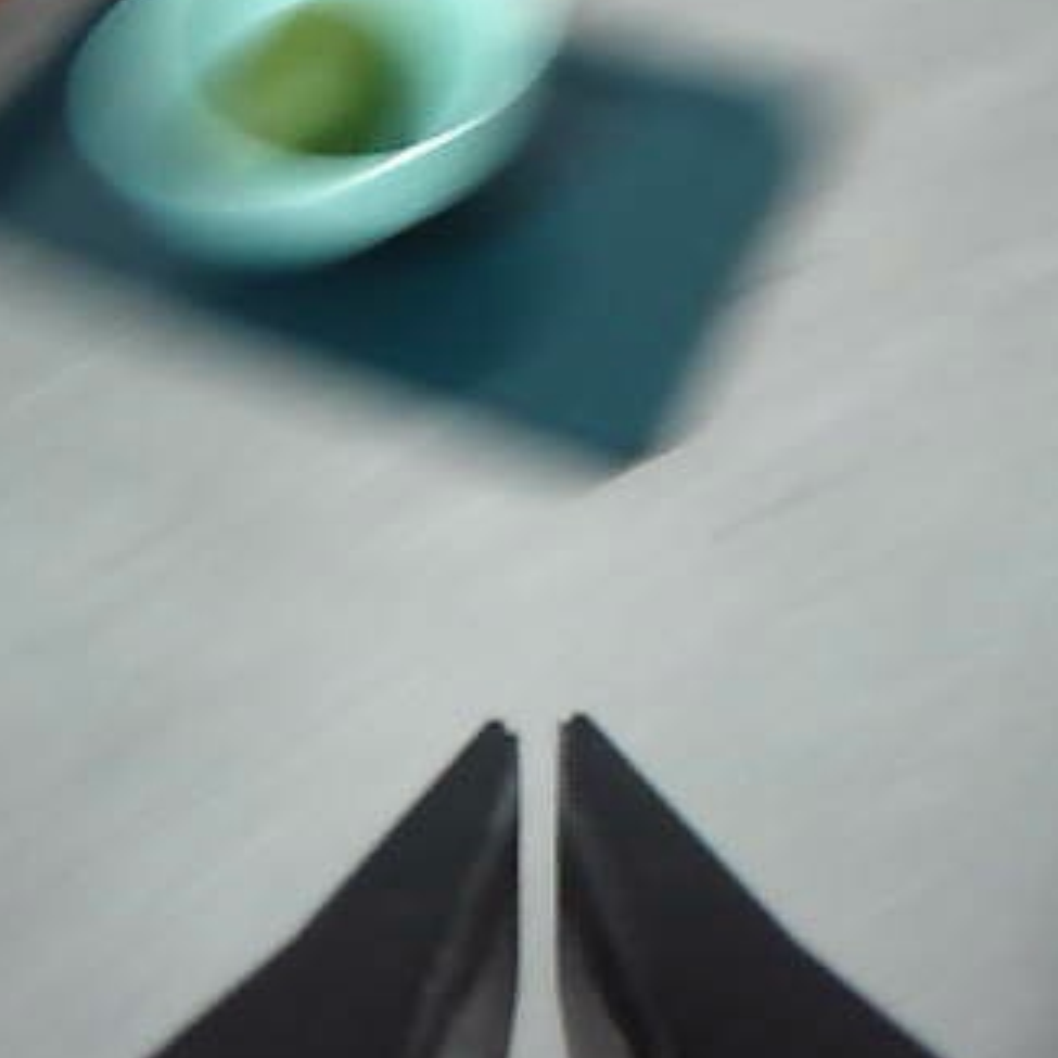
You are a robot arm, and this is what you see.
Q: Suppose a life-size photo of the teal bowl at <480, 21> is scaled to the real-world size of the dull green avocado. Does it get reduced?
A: Yes.
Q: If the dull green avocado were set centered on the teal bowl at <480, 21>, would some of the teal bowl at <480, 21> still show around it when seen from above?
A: Yes.
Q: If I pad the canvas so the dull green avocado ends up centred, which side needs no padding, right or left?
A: Right.
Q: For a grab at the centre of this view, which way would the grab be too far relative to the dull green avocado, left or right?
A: Right.
